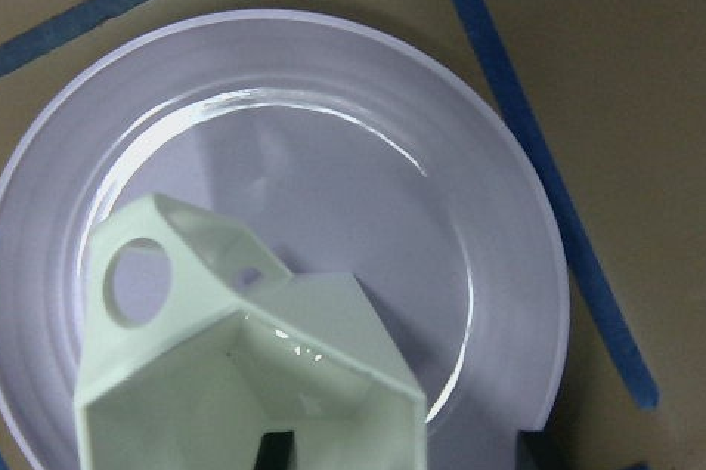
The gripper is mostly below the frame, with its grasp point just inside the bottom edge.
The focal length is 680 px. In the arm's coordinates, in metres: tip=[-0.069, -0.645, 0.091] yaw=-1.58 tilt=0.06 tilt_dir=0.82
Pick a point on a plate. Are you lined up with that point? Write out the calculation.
Plate: pixel (307, 127)
Going straight down, the gripper lands at: (407, 354)
Offset right in the picture ~ -0.035 m
Offset up in the picture ~ 0.084 m
Picture right, in the arm's axes = (cos(yaw), sin(yaw)) = (cos(-1.58), sin(-1.58)) = (-0.009, -1.000)
Picture up, in the arm's axes = (-sin(yaw), cos(yaw)) = (1.000, -0.009)
Move = offset right * picture right + offset up * picture up = -0.035 * (-0.009, -1.000) + 0.084 * (1.000, -0.009) = (0.084, 0.034) m
New position = tip + move = (-0.069, -0.645) + (0.084, 0.034) = (0.015, -0.611) m
Length of the move = sqrt(0.084**2 + 0.034**2) = 0.091 m
Lined up (within 0.02 m)? 0.091 >= 0.02, so no
